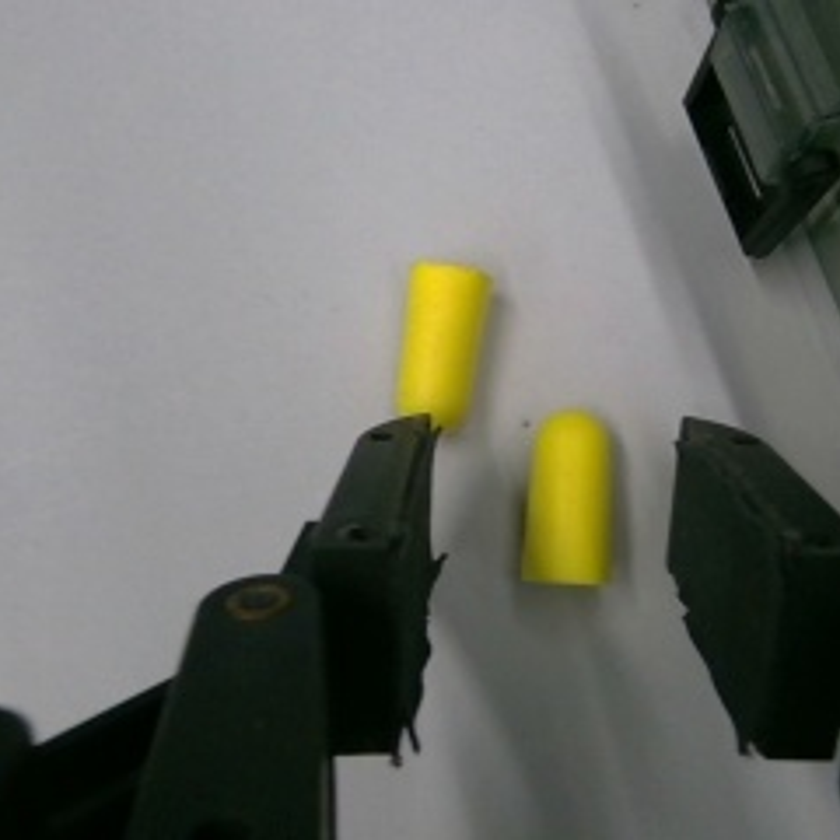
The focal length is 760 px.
Input: To grasp the small yellow earplug at (568, 498), what opening width is needed?
Output: 1.1 centimetres
Input: How big is the small yellow earplug at (568, 498) along its longest side?
Output: 2.3 centimetres
